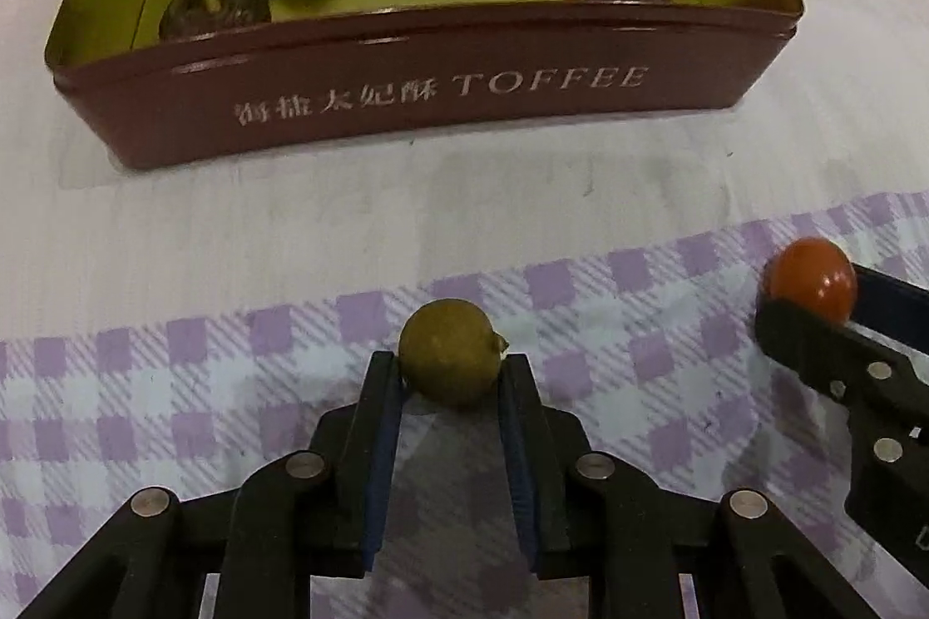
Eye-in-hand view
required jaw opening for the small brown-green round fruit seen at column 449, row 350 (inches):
0.9
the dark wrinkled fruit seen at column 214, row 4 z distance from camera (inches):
5.5
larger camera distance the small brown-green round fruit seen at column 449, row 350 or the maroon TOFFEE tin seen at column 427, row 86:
maroon TOFFEE tin
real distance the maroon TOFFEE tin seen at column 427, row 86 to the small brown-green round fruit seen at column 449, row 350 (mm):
70
